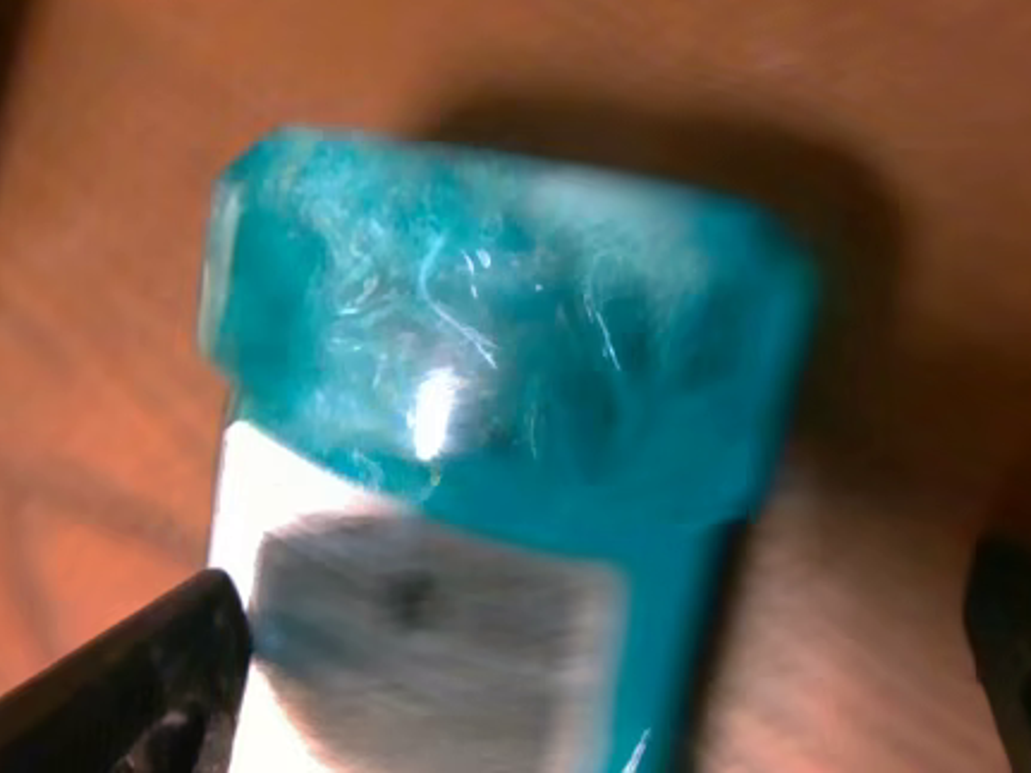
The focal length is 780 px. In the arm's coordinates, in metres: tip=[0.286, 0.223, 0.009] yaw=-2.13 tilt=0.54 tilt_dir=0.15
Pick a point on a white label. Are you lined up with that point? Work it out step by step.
White label: at (426, 606)
Where the gripper would land: (584, 624)
Gap right in the picture ≈ -0.015 m
Gap up in the picture ≈ 0.005 m
Picture right, in the arm's axes = (cos(yaw), sin(yaw)) = (cos(-2.13), sin(-2.13)) = (-0.531, -0.848)
Picture up, in the arm's axes = (-sin(yaw), cos(yaw)) = (0.848, -0.531)
Move = gap right × picture right + gap up × picture up = -0.015 × (-0.531, -0.848) + 0.005 × (0.848, -0.531) = (0.012, 0.010) m
Target = tip + move = (0.286, 0.223) + (0.012, 0.010) = (0.298, 0.233) m
Length of the move = √(0.012² + 0.010²) = 0.016 m
Lined up (within 0.02 m)? 0.016 < 0.02, so yes
